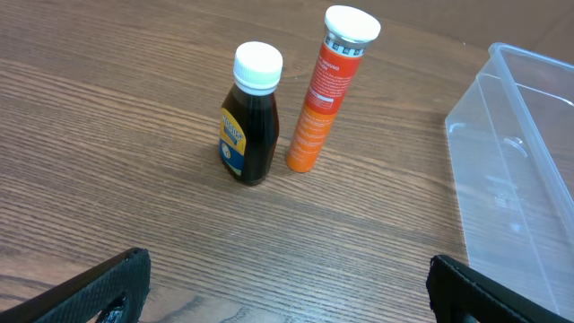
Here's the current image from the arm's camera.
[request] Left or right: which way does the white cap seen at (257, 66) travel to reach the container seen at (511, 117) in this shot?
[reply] right
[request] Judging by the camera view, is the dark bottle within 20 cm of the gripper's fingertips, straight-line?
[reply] yep
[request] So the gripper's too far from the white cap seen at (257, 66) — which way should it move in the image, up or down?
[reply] up
